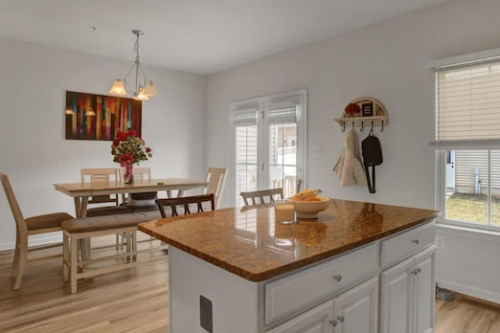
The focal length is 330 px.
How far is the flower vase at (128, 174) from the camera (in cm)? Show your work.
Edge pixels: (127, 162), (128, 184)
Real span ≈ 24.0 cm
Span in the image = √((128 - 127)² + (184 - 162)²) = 22 px
Distance from the camera = focal length · real span / span in the image = 330 · 24.0 / 22 = 360.0 cm
